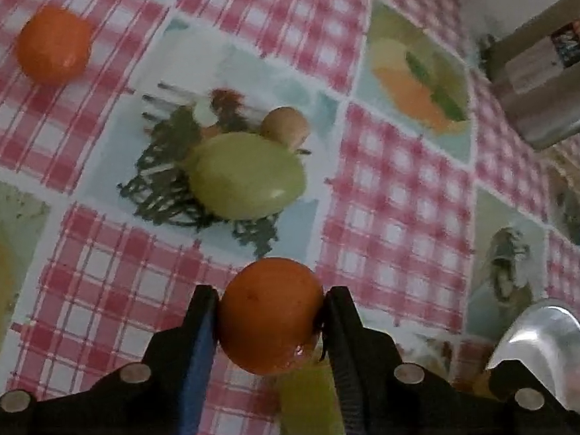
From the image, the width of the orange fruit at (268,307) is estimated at 2.8 cm.
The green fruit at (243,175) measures 5.1 cm across.
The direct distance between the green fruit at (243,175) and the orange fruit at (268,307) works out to 7.0 cm.
